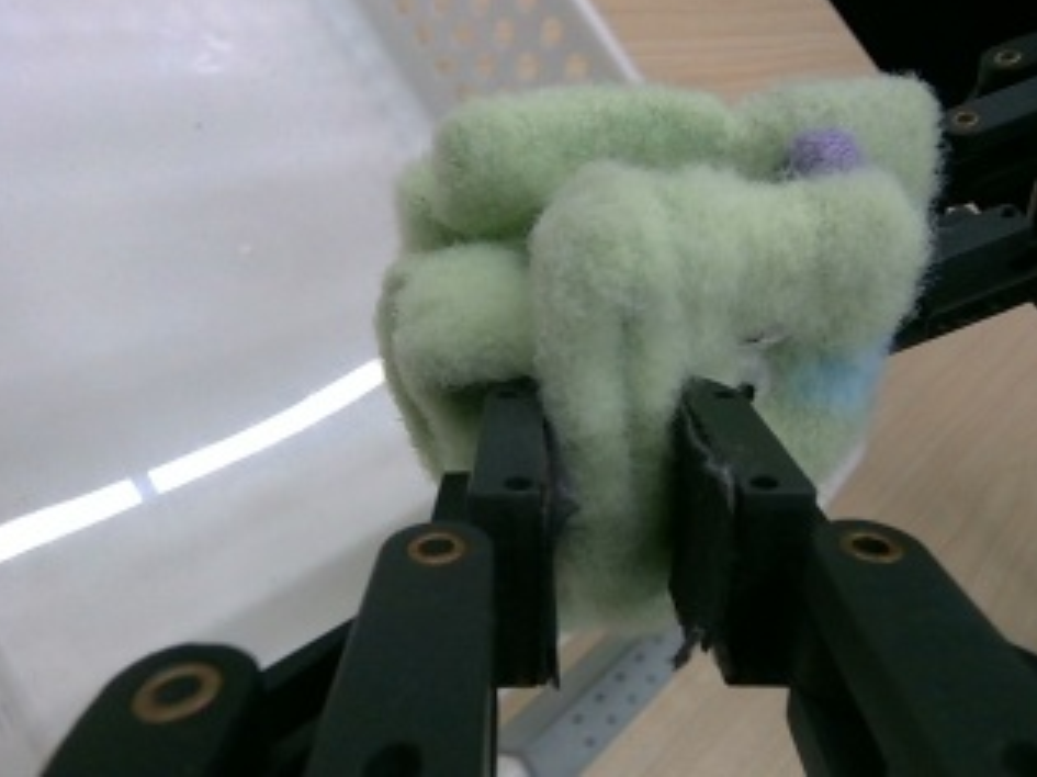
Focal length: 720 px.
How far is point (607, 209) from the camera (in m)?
0.084
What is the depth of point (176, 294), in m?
0.205
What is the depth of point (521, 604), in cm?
7.4
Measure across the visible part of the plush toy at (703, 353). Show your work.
True size ≈ 7.2 cm
Endpoints: (388, 364), (888, 348)
Apparent size = sqrt((888 - 388)^2 + (364 - 348)^2) = 500 px
